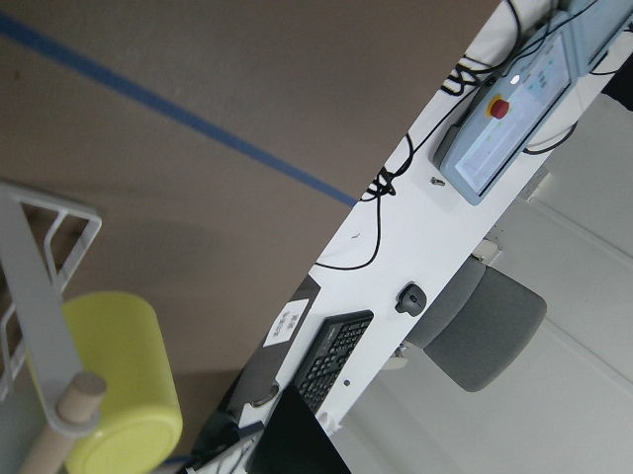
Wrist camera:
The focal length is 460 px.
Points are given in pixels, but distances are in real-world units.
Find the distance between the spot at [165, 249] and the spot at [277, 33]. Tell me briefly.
Best guess: 19.0 cm.
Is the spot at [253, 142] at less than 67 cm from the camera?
Yes
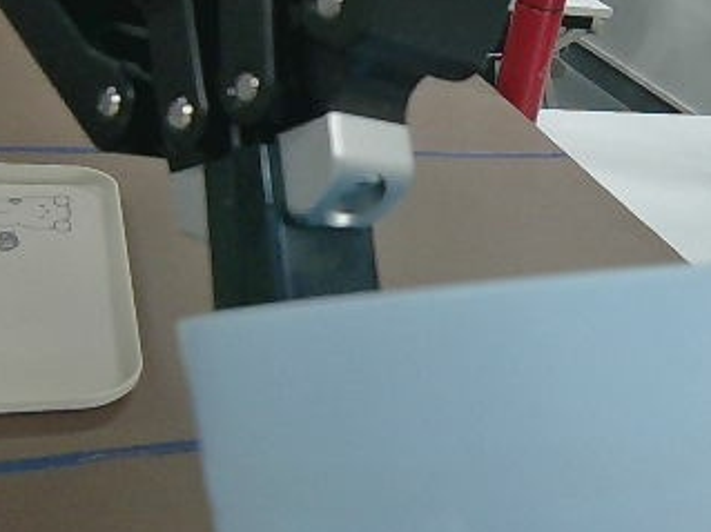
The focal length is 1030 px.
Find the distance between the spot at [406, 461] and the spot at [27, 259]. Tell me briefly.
Best guess: 68.1 cm.
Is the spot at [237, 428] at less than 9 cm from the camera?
No
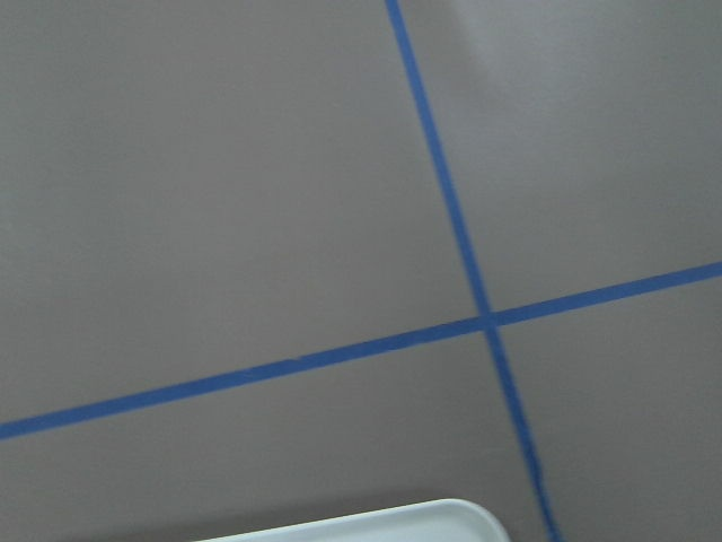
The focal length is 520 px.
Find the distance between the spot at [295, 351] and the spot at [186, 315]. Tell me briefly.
Best guess: 7.9 cm.
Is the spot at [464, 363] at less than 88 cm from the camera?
Yes
